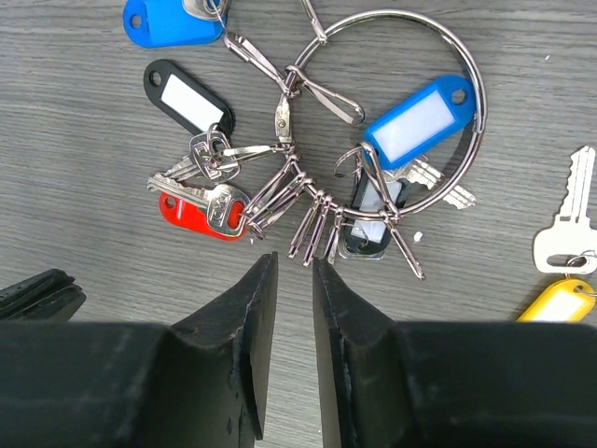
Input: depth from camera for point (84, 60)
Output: Roughly 0.174 meters.
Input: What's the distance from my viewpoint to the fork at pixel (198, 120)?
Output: No fork visible.
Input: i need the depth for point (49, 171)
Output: Roughly 0.199 meters.
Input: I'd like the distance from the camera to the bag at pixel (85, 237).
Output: Not visible.
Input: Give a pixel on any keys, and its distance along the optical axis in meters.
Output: (224, 209), 0.180 meters
